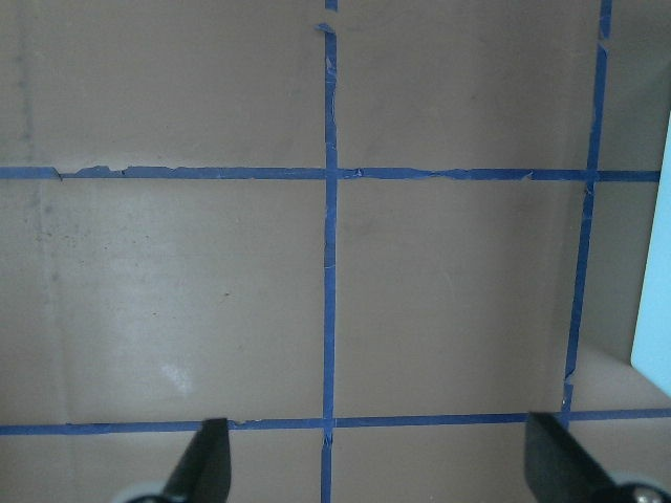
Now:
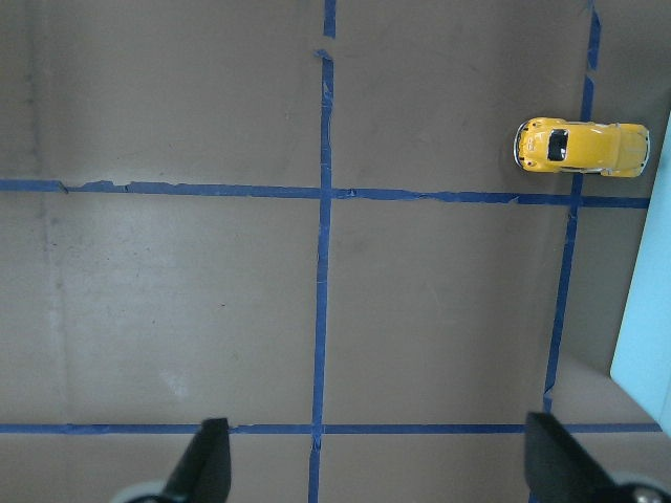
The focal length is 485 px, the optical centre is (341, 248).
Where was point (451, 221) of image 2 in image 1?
[462, 200]
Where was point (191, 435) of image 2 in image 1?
[192, 434]
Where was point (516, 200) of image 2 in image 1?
[530, 176]
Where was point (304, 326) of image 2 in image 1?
[312, 314]
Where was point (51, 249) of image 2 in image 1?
[46, 240]
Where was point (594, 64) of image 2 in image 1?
[607, 32]
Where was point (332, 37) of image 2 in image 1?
[334, 10]
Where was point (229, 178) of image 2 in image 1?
[230, 160]
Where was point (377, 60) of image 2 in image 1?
[382, 32]
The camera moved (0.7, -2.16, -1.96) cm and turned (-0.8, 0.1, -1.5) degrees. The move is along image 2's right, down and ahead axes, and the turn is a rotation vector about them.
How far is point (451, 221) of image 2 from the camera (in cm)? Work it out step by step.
Match in image 1: (462, 200)
Lens distortion: small
Without the rotation = (462, 200) rotated by (0.8, -0.1, 1.5) degrees = (463, 196)
Shift in y = 196 - 221 = -25 px
Pixels from centre = 196 - 248 = -52 px
Depth = (focal length * move down - pixels from centre * move ahead) / shift = (485 * (-2.16) - (-52) * (-1.96)) / (-25) = (-1047.6 - 101.92) / (-25) = -1149.52 / (-25) = 46.0 cm
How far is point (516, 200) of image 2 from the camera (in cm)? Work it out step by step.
Match in image 1: (530, 176)
Lens distortion: small
Without the rotation = (530, 176) rotated by (0.8, -0.1, 1.5) degrees = (531, 174)
Shift in y = 174 - 200 = -26 px
Pixels from centre = 174 - 248 = -74 px
Depth = (focal length * move down - pixels from centre * move ahead) / shift = (485 * (-2.16) - (-74) * (-1.96)) / (-26) = (-1047.6 - 145.04) / (-26) = -1192.64 / (-26) = 45.9 cm
